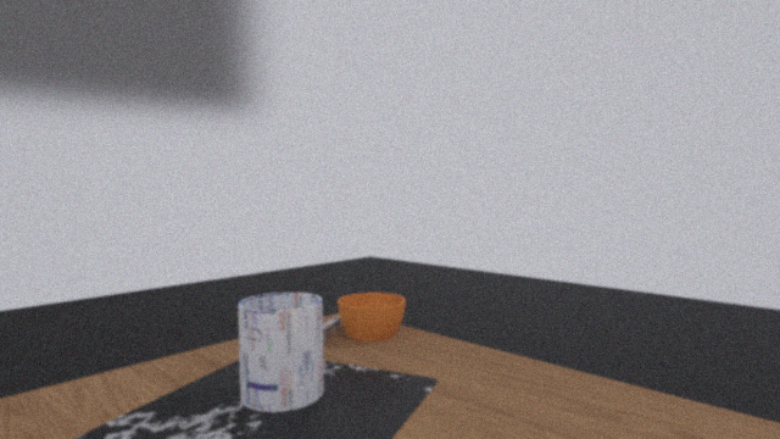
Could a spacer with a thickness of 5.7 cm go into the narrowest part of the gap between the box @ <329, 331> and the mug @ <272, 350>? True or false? True
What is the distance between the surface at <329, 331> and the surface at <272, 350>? About 26.8 cm
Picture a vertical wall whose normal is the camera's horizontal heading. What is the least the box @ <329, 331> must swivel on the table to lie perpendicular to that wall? About 16 deg
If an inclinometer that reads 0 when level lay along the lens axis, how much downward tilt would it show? About 3 deg
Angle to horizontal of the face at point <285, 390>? About 90 deg
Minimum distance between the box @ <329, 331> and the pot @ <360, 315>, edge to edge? About 1.1 cm
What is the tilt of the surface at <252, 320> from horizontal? About 90 deg
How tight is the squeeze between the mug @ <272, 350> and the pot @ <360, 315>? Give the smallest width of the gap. About 11.9 cm
